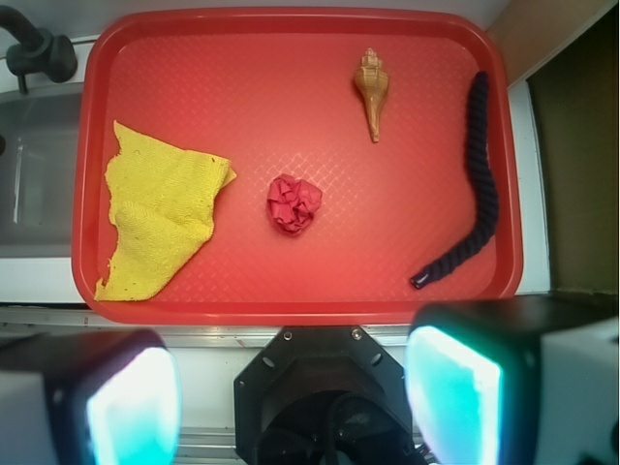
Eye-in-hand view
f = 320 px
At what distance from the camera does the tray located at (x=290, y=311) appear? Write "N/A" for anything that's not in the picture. Somewhere near 28.0 cm.
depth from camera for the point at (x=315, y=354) Maybe 26.6 cm.
